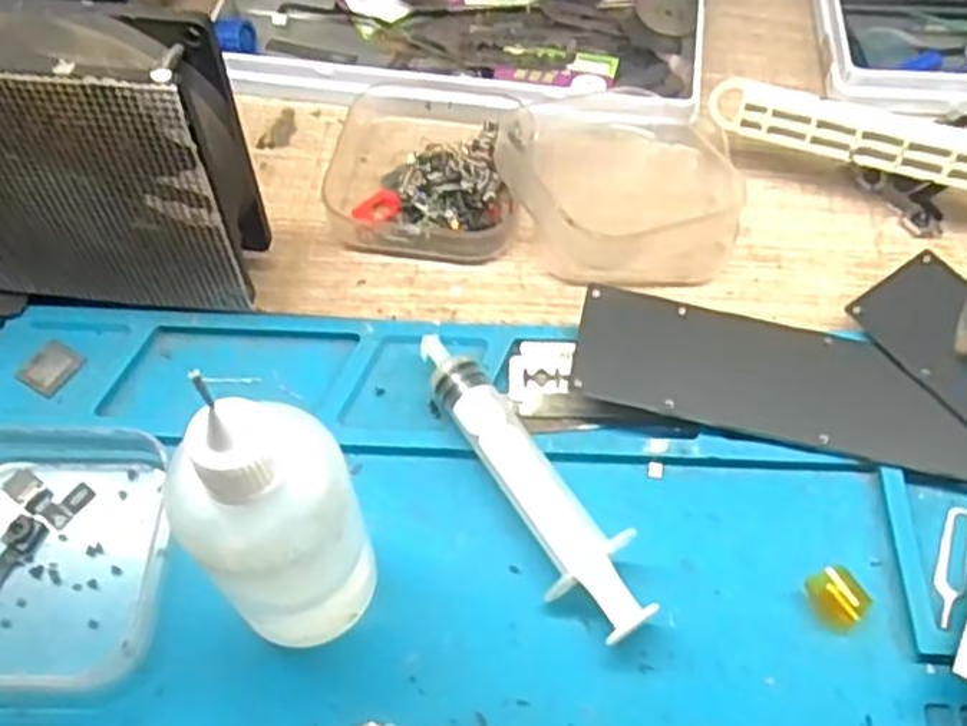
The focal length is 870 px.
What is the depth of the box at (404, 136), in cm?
28.0
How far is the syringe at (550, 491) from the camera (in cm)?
22.0
